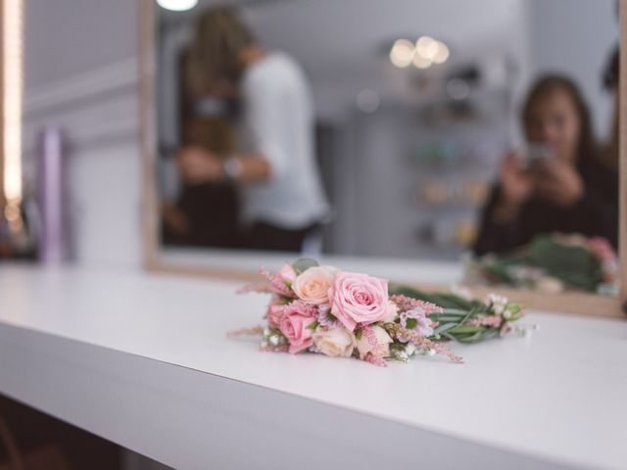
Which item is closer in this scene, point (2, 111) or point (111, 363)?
point (111, 363)

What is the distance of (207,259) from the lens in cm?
123

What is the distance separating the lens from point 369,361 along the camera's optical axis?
49 centimetres

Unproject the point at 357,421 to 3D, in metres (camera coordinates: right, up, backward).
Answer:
(0.03, -0.13, -0.36)

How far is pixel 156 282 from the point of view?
44.6 inches

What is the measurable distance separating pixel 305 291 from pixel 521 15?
2.90ft

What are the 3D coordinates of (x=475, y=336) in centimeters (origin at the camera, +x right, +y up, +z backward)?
(17, -11, -56)

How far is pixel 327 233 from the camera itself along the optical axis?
1106 millimetres

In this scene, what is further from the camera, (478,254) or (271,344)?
(478,254)

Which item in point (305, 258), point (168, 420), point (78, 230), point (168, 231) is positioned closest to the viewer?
point (168, 420)

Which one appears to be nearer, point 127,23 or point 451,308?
point 451,308

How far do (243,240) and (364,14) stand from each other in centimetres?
54

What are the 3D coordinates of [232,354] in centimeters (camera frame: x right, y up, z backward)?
(-8, -12, -52)

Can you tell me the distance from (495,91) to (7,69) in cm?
149

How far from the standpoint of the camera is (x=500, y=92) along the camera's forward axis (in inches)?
45.3

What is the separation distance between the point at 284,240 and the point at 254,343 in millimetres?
611

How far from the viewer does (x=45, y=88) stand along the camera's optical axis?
160cm

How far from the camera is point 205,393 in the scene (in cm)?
45

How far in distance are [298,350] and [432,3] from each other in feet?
2.67

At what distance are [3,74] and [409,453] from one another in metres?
1.84

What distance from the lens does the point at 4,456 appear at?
41.4 inches

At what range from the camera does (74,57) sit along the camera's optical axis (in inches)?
59.2

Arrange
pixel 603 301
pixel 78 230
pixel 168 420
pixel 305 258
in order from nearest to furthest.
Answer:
pixel 168 420
pixel 305 258
pixel 603 301
pixel 78 230
